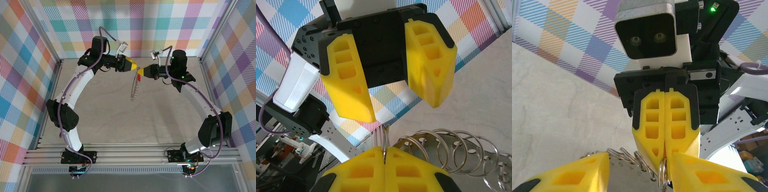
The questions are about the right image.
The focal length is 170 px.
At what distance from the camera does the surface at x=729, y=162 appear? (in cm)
86 centimeters or so.

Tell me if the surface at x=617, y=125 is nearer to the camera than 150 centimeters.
yes

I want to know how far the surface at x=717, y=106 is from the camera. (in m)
0.17 meters.

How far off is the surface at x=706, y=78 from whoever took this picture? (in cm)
16 centimeters or so.

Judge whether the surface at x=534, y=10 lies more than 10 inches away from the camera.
yes

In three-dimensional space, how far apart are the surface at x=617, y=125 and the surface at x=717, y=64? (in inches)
The distance is about 20 inches.

